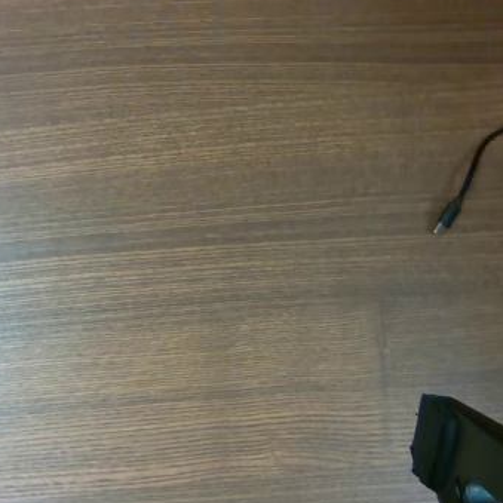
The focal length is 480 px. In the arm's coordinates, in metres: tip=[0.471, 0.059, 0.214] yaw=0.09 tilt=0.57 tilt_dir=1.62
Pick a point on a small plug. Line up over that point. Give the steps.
Small plug: at (453, 208)
Where the gripper would land: (188, 344)
Offset right in the image ≈ 0.177 m
Offset up in the image ≈ 0.090 m
Image right, in the arm's axes = (cos(yaw), sin(yaw)) = (cos(0.09), sin(0.09)) = (0.996, 0.090)
Image up, in the arm's axes = (-sin(yaw), cos(yaw)) = (-0.090, 0.996)
Move = offset right * image right + offset up * image up = 0.177 * (0.996, 0.090) + 0.090 * (-0.090, 0.996) = (0.168, 0.106) m
Target = tip + move = (0.471, 0.059) + (0.168, 0.106) = (0.639, 0.165) m
Length of the move = sqrt(0.168^2 + 0.106^2) = 0.199 m
Lined up before moving (within 0.02 m)? 0.199 >= 0.02, so no
